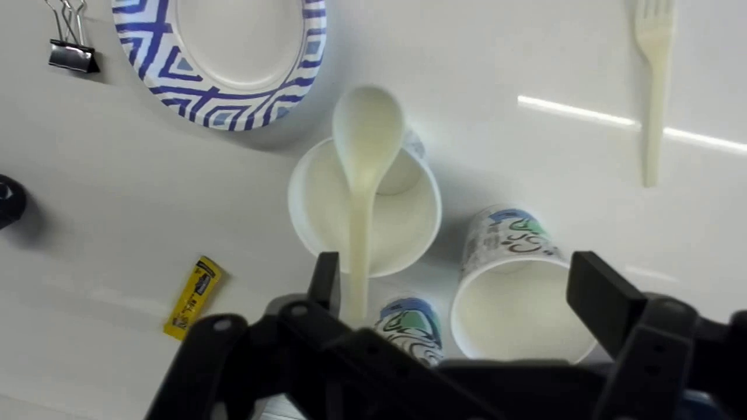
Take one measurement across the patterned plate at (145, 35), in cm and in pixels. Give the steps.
True size ≈ 13.7 cm
Opposite edges: (131, 65), (321, 65)
Apparent size = 321 − 131 = 190 px
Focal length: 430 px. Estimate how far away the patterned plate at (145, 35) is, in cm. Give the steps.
Depth = focal length × true size ÷ apparent size = 430 × 13.7 ÷ 190 = 31.0 cm
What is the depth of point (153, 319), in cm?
45.1
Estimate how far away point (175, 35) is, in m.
0.324
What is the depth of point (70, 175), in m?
0.397
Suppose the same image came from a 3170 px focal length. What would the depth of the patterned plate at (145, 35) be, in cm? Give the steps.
Depth = focal length × true size ÷ apparent size = 3170 × 13.7 ÷ 190 = 228.6 cm
